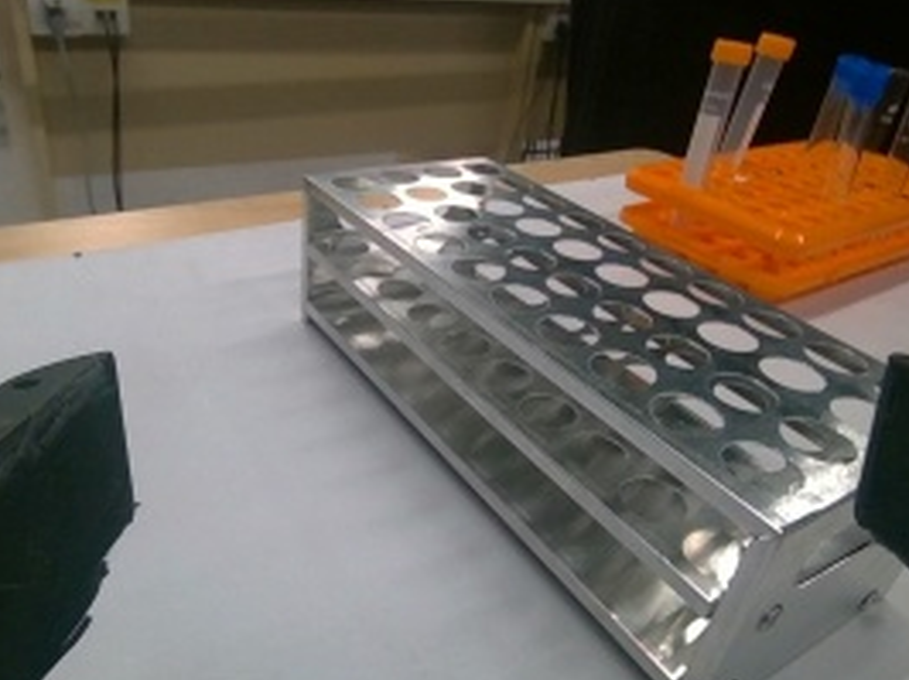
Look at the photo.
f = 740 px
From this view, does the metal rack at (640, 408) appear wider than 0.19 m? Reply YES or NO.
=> NO
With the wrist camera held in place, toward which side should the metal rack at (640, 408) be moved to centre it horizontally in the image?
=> left
